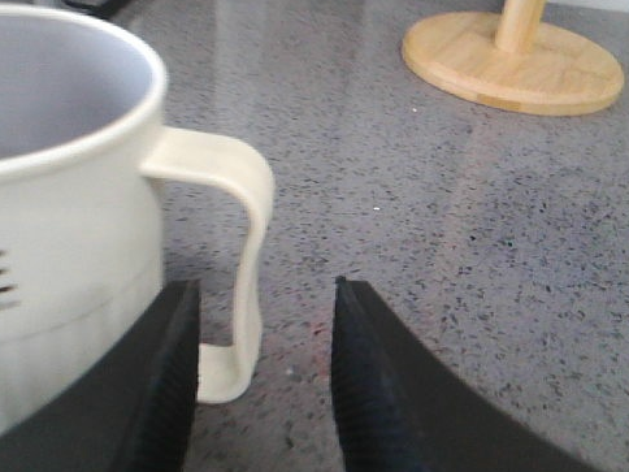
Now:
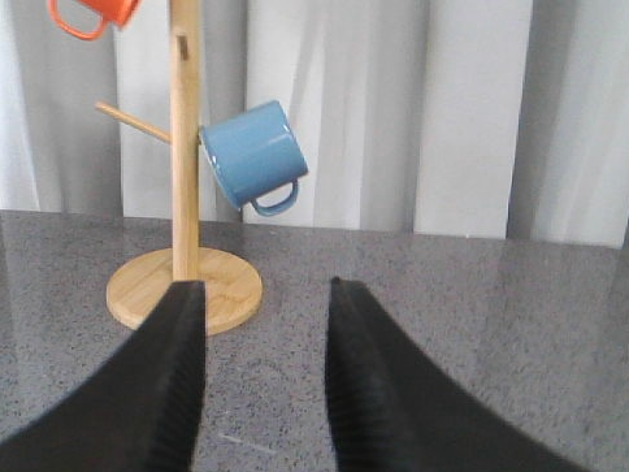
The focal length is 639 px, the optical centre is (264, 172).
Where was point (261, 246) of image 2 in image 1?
[577, 26]
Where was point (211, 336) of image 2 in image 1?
[577, 115]
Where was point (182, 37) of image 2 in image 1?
out of view
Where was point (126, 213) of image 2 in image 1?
out of view
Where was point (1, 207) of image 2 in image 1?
out of view
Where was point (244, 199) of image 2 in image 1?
out of view
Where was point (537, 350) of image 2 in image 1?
out of view
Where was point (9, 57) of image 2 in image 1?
out of view
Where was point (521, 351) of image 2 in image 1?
out of view
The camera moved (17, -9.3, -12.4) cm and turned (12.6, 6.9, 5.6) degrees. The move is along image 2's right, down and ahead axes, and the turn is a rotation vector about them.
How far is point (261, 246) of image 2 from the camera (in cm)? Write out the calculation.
In image 1: (577, 26)
Lens distortion: small
Without the rotation = (577, 26) rotated by (-12.6, -6.9, -5.6) degrees = (471, 149)
Shift in x = 471 − 261 = 210 px
Pixels from centre = 471 − 264 = 207 px
Depth = (focal length × move right − pixels from centre × move ahead) / shift = (639 × 17 − 207 × (-12.4)) / 210 = (10863 − (-2566.8)) / 210 = 13429.8 / 210 = 64.0 cm
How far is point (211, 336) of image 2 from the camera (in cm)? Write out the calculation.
In image 1: (577, 115)
Lens distortion: small
Without the rotation = (577, 115) rotated by (-12.6, -6.9, -5.6) degrees = (486, 230)
Shift in x = 486 − 211 = 275 px
Pixels from centre = 486 − 264 = 222 px
Depth = (focal length × move right − pixels from centre × move ahead) / shift = (639 × 17 − 222 × (-12.4)) / 275 = (10863 − (-2752.8)) / 275 = 13615.8 / 275 = 49.5 cm
